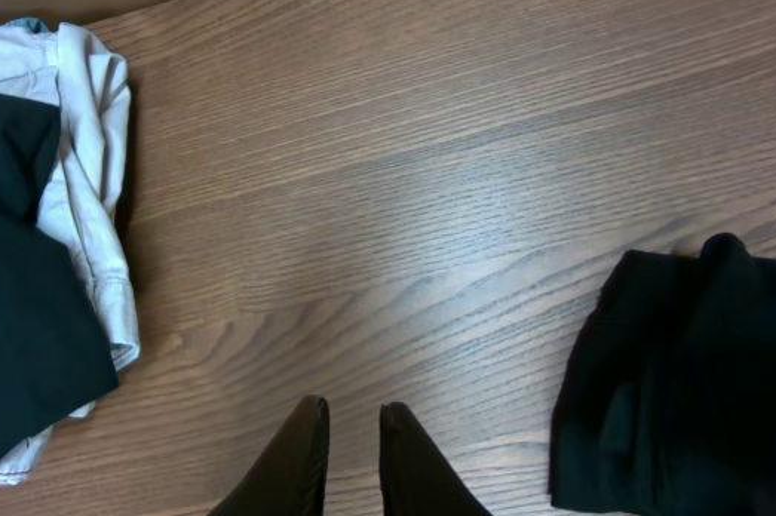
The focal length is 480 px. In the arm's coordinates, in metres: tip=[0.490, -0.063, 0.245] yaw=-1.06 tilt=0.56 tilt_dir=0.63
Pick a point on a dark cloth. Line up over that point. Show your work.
Dark cloth: pixel (690, 429)
Where the gripper would land: (382, 331)
Offset right in the image ~ 0.196 m
Offset up in the image ~ -0.058 m
Image right, in the arm's axes = (cos(yaw), sin(yaw)) = (cos(-1.06), sin(-1.06)) = (0.489, -0.872)
Image up, in the arm's axes = (-sin(yaw), cos(yaw)) = (0.872, 0.489)
Move = offset right * image right + offset up * image up = 0.196 * (0.489, -0.872) + (-0.058) * (0.872, 0.489) = (0.045, -0.199) m
Target = tip + move = (0.490, -0.063) + (0.045, -0.199) = (0.535, -0.262) m
Distance to move = sqrt(0.045**2 + (-0.199)**2) = 0.204 m
Lined up before moving (within 0.02 m)? 0.204 >= 0.02, so no
